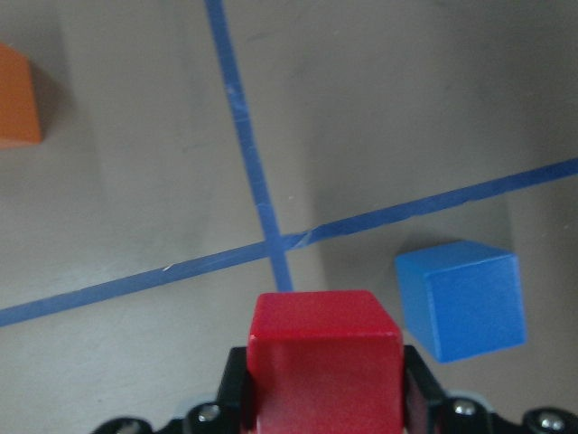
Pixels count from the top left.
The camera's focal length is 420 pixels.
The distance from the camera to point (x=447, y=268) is 213 mm.
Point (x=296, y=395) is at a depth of 140 mm.
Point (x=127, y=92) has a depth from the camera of 240 mm.
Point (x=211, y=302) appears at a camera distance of 255 mm.
